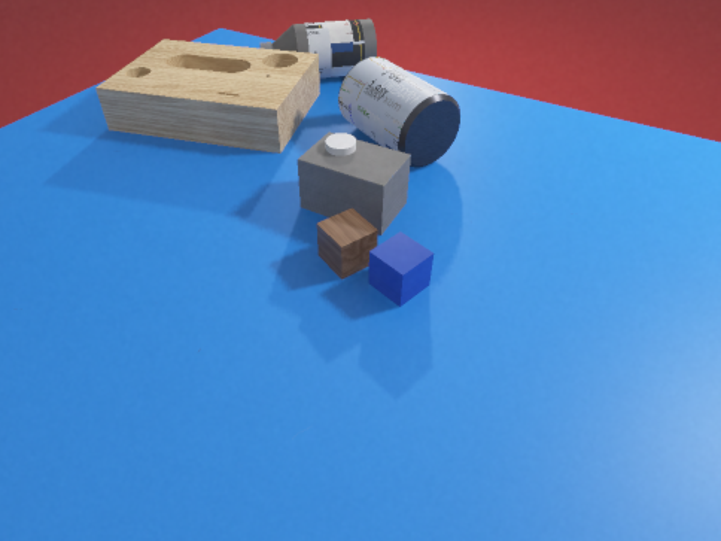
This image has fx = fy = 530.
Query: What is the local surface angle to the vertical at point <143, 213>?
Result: ~90°
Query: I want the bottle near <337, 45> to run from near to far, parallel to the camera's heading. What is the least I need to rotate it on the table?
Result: ~77°
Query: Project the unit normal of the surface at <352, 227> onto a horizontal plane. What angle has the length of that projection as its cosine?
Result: ~90°
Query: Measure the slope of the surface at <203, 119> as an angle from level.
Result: ~90°
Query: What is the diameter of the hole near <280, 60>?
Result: ~4.1 centimetres
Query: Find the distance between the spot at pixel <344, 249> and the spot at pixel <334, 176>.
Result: ~7.2 centimetres
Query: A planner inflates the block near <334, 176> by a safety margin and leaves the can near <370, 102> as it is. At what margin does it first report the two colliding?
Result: ~3.1 centimetres
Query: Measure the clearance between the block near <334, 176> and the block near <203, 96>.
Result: ~6.7 centimetres
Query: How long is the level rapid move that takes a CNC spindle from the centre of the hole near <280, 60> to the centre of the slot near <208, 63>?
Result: ~8.0 centimetres
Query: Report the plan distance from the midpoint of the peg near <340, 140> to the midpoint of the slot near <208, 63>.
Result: ~23.5 centimetres
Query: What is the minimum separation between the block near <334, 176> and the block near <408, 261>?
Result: ~3.4 centimetres
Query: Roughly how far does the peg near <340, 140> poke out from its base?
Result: ~0.7 centimetres
